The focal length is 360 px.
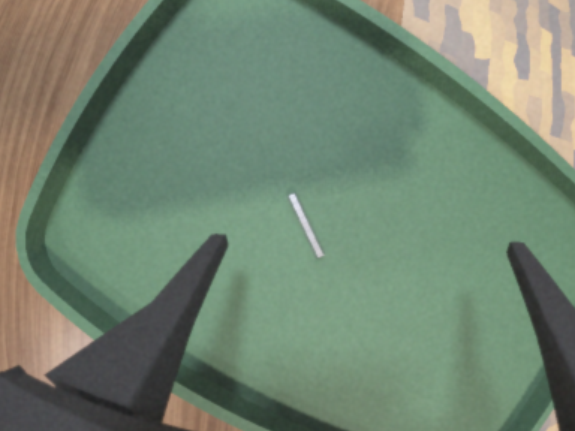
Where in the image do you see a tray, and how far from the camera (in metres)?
(376,192), 0.168 metres

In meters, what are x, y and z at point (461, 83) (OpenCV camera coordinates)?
(0.081, -0.063, 0.148)

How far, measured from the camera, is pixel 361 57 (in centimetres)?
16.5

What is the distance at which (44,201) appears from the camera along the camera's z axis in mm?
156

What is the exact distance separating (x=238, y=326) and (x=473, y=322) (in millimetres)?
124

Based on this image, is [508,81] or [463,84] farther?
[508,81]

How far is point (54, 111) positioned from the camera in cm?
16.9

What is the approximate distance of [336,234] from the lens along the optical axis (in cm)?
16.9

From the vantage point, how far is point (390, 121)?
16.7cm

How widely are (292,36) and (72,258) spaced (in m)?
0.161

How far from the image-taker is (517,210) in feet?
0.553

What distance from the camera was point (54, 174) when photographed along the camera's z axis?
0.154 meters

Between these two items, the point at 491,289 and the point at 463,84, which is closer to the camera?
the point at 463,84

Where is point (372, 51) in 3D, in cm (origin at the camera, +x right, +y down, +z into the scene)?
(4.1, -8.3, 16.5)

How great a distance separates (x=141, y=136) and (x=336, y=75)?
0.101m

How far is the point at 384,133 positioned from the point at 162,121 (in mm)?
109

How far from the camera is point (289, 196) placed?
0.536 ft
